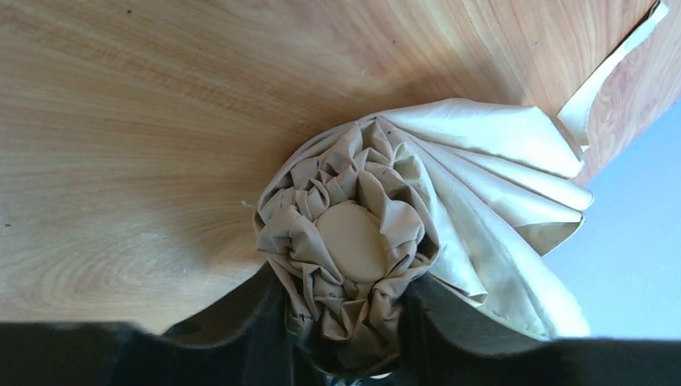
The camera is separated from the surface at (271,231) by 4.2 inches.
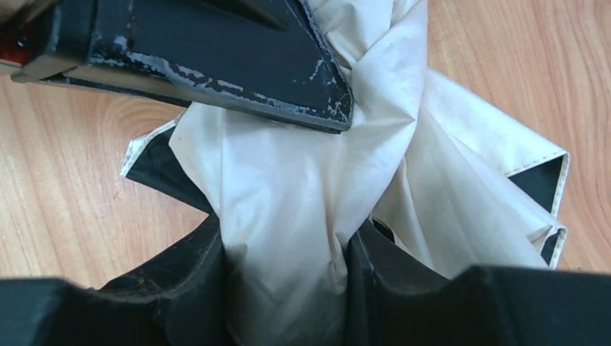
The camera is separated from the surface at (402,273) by 3.2 inches.
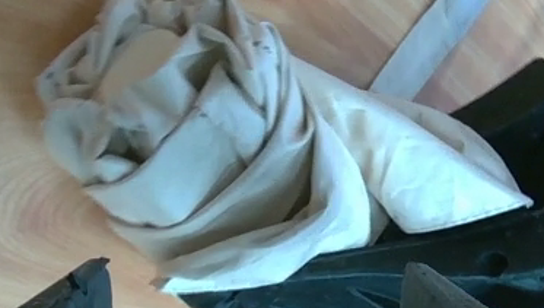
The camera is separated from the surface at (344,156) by 6.9 inches.
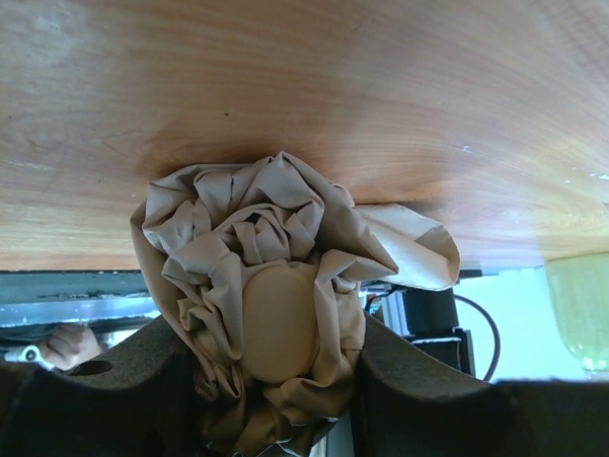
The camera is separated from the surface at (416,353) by 3.4 inches.
